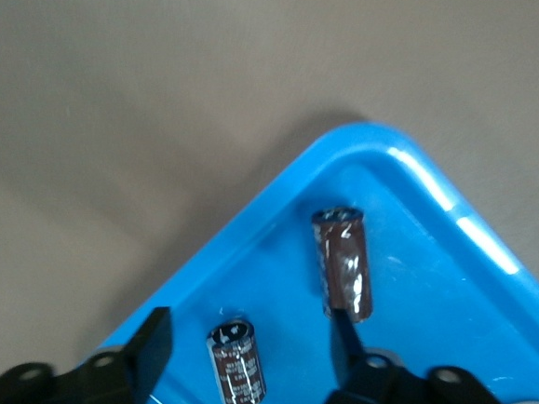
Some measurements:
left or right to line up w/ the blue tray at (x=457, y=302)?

right

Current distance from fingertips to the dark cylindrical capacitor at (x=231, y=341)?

~5.6 centimeters

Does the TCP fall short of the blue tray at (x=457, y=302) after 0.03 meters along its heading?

yep

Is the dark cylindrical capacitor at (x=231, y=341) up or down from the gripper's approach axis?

down

